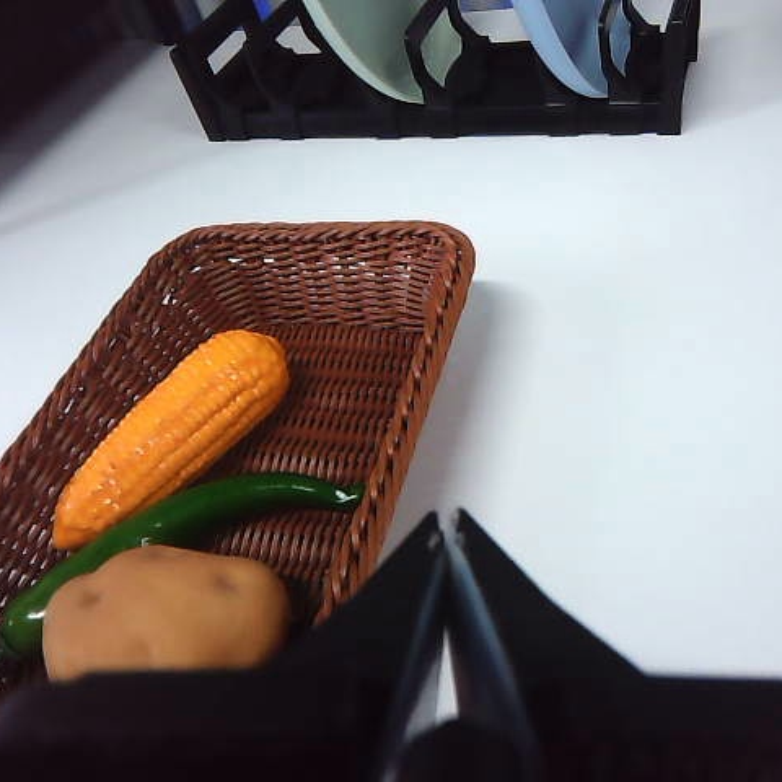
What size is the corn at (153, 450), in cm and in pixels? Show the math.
True span ≈ 13.8 cm
Edges: (53, 540), (275, 342)
Span in pixels = √((275 - 53)² + (540 - 342)²) = 297 px
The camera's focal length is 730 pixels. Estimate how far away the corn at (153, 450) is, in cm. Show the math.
Distance from the camera = focal length × true span / span in pixels = 730 × 13.8 / 297 = 33.9 cm
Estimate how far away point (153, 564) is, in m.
0.286
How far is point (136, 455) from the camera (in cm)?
34.6
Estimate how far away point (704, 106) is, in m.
0.545
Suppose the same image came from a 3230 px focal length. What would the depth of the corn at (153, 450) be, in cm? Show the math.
Distance from the camera = focal length × true span / span in pixels = 3230 × 13.8 / 297 = 150.1 cm
